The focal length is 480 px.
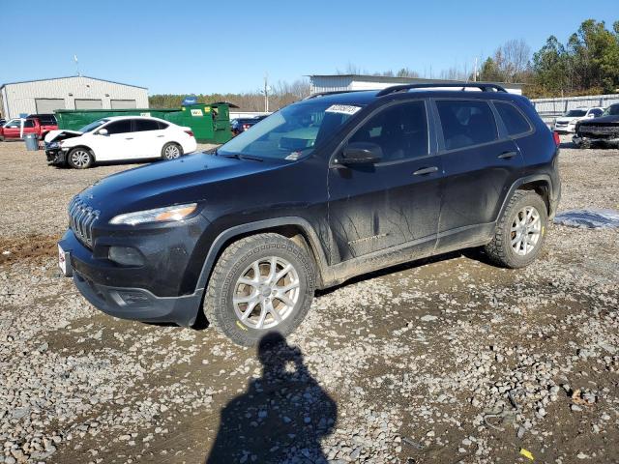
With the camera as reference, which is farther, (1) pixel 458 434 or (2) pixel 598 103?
(2) pixel 598 103

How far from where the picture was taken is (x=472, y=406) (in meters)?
2.83

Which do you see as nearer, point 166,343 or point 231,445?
point 231,445

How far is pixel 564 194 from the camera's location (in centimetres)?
907

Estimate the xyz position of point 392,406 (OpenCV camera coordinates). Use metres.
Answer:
(0.49, 1.03, 2.85)

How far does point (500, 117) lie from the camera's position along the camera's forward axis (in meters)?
4.77

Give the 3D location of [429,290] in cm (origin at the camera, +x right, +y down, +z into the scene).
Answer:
(112, 54, 451)

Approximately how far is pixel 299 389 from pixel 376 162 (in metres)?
1.85

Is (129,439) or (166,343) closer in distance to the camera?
(129,439)

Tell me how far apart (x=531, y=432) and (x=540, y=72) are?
68.1m

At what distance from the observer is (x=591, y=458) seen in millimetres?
2416

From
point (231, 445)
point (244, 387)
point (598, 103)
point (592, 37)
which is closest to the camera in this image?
point (231, 445)

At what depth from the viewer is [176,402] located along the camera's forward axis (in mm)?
2914

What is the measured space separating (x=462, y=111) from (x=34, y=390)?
160 inches

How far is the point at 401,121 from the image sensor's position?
4.12 metres

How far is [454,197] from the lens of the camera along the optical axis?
429 cm

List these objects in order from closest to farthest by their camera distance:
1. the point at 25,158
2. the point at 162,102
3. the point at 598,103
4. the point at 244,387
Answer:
the point at 244,387 < the point at 25,158 < the point at 598,103 < the point at 162,102

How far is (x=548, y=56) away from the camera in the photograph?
202 ft

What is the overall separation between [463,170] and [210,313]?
2.52 meters

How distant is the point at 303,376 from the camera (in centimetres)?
316

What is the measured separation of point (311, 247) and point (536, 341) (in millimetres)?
1791

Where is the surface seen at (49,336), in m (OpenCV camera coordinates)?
(-1.99, 0.81, 3.72)

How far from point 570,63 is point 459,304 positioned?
210ft
